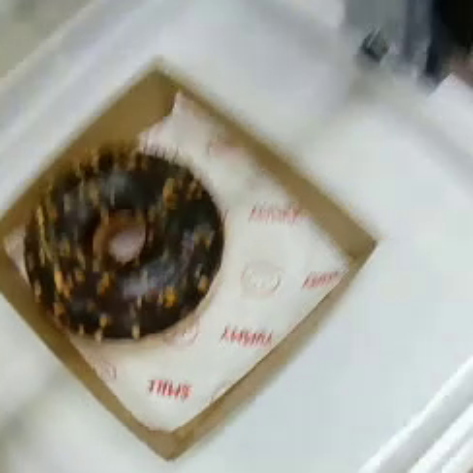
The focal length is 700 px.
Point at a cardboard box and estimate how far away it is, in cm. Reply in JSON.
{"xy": [144, 103], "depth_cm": 33.1}
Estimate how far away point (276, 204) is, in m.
0.317
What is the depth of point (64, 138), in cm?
33.9
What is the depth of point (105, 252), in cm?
30.5
